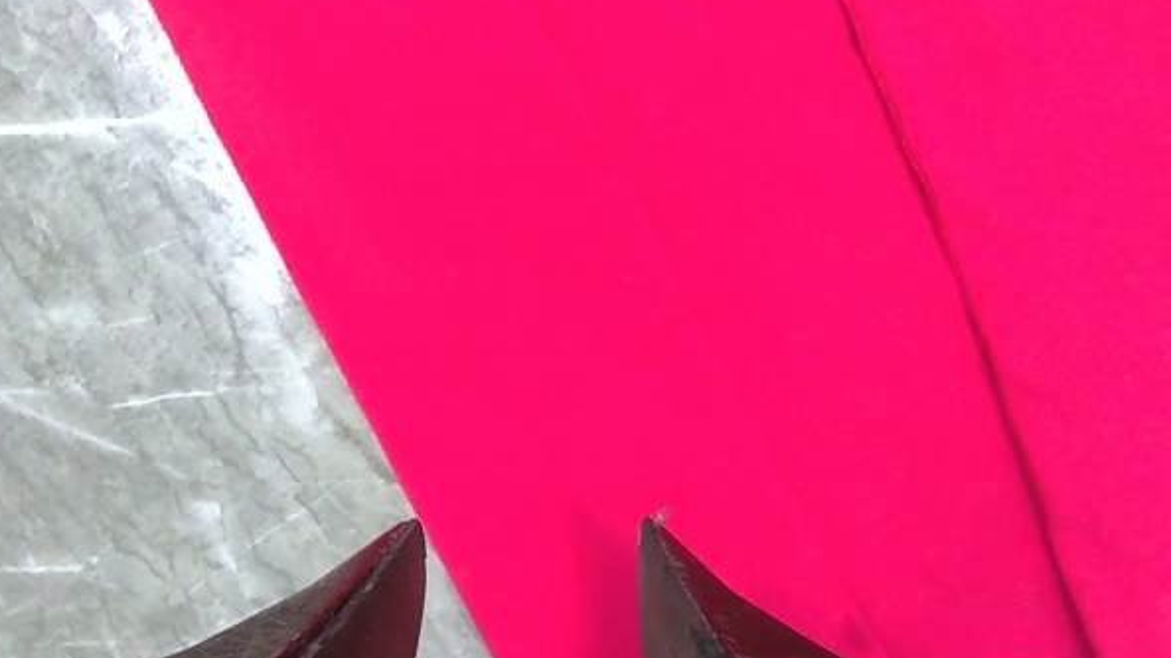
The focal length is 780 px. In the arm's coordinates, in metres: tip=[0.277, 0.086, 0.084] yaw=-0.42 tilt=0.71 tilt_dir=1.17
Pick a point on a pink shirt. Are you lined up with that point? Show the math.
Pink shirt: at (698, 275)
Going straight down, the gripper lands at: (542, 471)
Error right in the picture ~ 0.042 m
Error up in the picture ~ 0.054 m
Picture right, in the arm's axes = (cos(yaw), sin(yaw)) = (cos(-0.42), sin(-0.42)) = (0.913, -0.408)
Picture up, in the arm's axes = (-sin(yaw), cos(yaw)) = (0.408, 0.913)
Move = error right * picture right + error up * picture up = 0.042 * (0.913, -0.408) + 0.054 * (0.408, 0.913) = (0.060, 0.032) m
New position = tip + move = (0.277, 0.086) + (0.060, 0.032) = (0.337, 0.118) m
Distance to move = sqrt(0.060**2 + 0.032**2) = 0.068 m
Lined up (within 0.02 m)? 0.068 >= 0.02, so no
